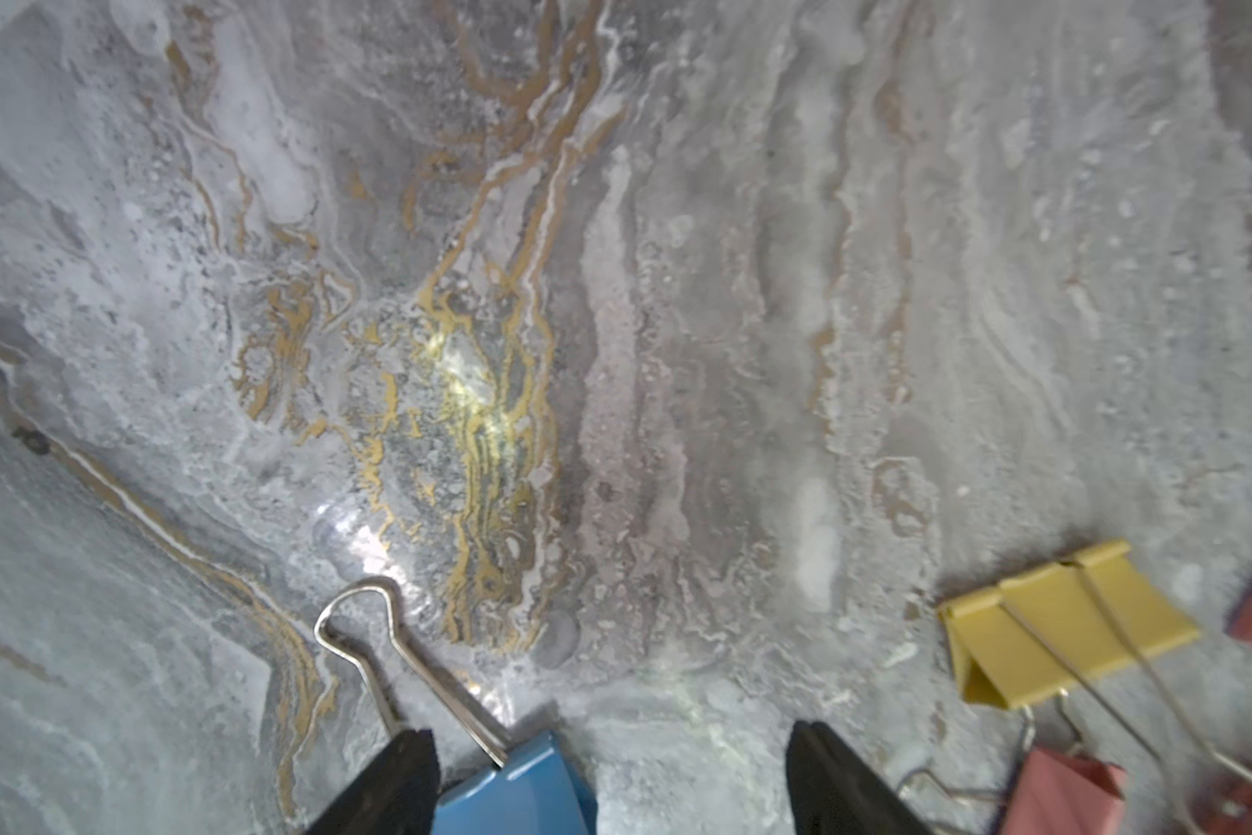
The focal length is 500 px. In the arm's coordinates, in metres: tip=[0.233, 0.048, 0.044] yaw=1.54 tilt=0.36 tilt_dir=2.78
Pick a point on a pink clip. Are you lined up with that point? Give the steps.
Pink clip: pixel (1065, 807)
Spot straight below the gripper: (597, 655)
Gap right in the picture ≈ 0.121 m
Gap up in the picture ≈ -0.040 m
Picture right, in the arm's axes = (cos(yaw), sin(yaw)) = (cos(1.54), sin(1.54)) = (0.031, 1.000)
Picture up, in the arm's axes = (-sin(yaw), cos(yaw)) = (-1.000, 0.031)
Move = gap right * picture right + gap up * picture up = 0.121 * (0.031, 1.000) + (-0.040) * (-1.000, 0.031) = (0.044, 0.120) m
Goal = tip + move = (0.233, 0.048) + (0.044, 0.120) = (0.277, 0.168) m
Length of the move = sqrt(0.044^2 + 0.120^2) = 0.128 m
Lined up (within 0.02 m)? 0.128 >= 0.02, so no
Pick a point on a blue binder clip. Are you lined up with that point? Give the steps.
Blue binder clip: pixel (512, 831)
Spot straight below the gripper: (597, 655)
Gap right in the picture ≈ -0.021 m
Gap up in the picture ≈ -0.035 m
Picture right, in the arm's axes = (cos(yaw), sin(yaw)) = (cos(1.54), sin(1.54)) = (0.031, 1.000)
Picture up, in the arm's axes = (-sin(yaw), cos(yaw)) = (-1.000, 0.031)
Move = gap right * picture right + gap up * picture up = -0.021 * (0.031, 1.000) + (-0.035) * (-1.000, 0.031) = (0.034, -0.022) m
Goal = tip + move = (0.233, 0.048) + (0.034, -0.022) = (0.267, 0.026) m
Length of the move = sqrt(0.034^2 + (-0.022)^2) = 0.040 m
Lined up (within 0.02 m)? 0.040 >= 0.02, so no
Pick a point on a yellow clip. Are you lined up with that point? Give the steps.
Yellow clip: pixel (1009, 673)
Spot straight below the gripper: (597, 655)
Gap right in the picture ≈ 0.097 m
Gap up in the picture ≈ -0.002 m
Picture right, in the arm's axes = (cos(yaw), sin(yaw)) = (cos(1.54), sin(1.54)) = (0.031, 1.000)
Picture up, in the arm's axes = (-sin(yaw), cos(yaw)) = (-1.000, 0.031)
Move = gap right * picture right + gap up * picture up = 0.097 * (0.031, 1.000) + (-0.002) * (-1.000, 0.031) = (0.005, 0.097) m
Goal = tip + move = (0.233, 0.048) + (0.005, 0.097) = (0.238, 0.145) m
Length of the move = sqrt(0.005^2 + 0.097^2) = 0.097 m
Lined up (within 0.02 m)? 0.097 >= 0.02, so no
